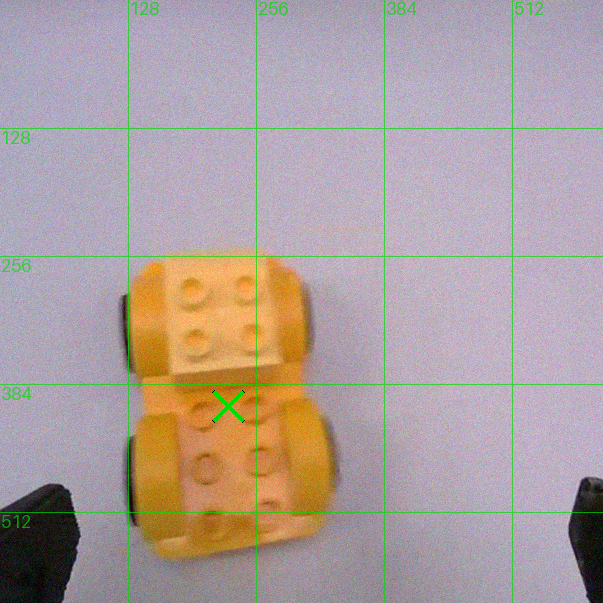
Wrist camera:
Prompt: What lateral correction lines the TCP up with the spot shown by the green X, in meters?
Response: 0.027m left

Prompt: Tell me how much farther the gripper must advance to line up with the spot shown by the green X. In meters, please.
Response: 0.055m

